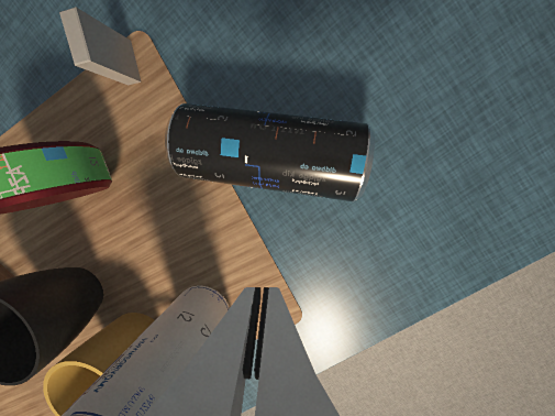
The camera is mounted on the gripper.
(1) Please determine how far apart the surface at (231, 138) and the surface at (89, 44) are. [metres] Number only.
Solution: 0.11
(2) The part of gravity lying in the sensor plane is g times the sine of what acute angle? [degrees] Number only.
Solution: 14
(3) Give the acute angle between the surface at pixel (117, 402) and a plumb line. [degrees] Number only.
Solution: 0
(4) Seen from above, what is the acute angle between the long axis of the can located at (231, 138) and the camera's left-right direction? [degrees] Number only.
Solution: 7
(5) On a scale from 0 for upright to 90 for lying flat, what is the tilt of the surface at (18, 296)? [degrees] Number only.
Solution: 1
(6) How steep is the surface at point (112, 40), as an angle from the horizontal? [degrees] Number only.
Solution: 90
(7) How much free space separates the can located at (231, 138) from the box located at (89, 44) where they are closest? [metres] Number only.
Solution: 0.05
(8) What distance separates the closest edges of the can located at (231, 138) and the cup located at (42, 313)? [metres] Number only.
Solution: 0.14
